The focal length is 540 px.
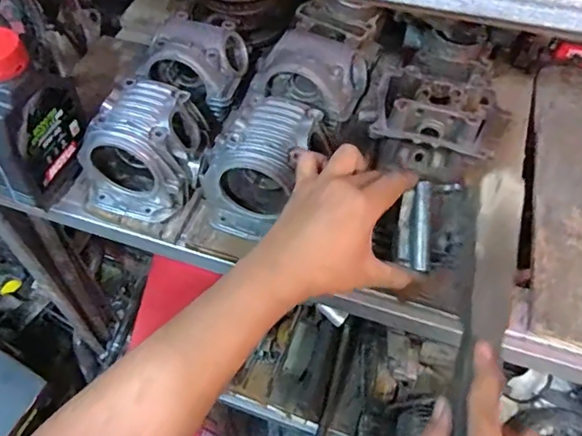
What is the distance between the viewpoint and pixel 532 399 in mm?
1061

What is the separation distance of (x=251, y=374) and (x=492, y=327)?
2.444ft

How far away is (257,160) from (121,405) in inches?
10.16

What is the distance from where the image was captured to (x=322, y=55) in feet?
2.04

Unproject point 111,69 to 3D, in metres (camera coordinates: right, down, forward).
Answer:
(-0.255, -0.211, 0.734)

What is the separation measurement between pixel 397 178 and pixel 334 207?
0.06m

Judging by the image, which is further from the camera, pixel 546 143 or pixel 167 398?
pixel 546 143

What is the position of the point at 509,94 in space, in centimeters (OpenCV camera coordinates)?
(29.3, -16.9, 74.8)

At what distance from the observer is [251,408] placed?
104.8 centimetres

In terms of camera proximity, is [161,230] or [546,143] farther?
[546,143]

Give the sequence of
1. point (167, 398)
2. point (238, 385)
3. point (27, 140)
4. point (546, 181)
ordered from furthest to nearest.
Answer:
point (238, 385) → point (546, 181) → point (27, 140) → point (167, 398)

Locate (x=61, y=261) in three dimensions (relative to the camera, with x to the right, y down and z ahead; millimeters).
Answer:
(-383, 72, 867)

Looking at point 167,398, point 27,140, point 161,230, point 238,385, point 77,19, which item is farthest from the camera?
point 238,385

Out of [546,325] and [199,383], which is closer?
[199,383]

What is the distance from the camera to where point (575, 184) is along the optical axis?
65.8cm

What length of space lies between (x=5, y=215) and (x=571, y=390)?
1.02m

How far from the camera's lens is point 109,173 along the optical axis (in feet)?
2.04

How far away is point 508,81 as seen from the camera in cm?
76.5

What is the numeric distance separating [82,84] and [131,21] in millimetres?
155

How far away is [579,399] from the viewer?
103.3cm

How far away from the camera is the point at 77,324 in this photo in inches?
38.74

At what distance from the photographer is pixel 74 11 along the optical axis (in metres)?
0.92

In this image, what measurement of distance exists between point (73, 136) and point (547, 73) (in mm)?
647
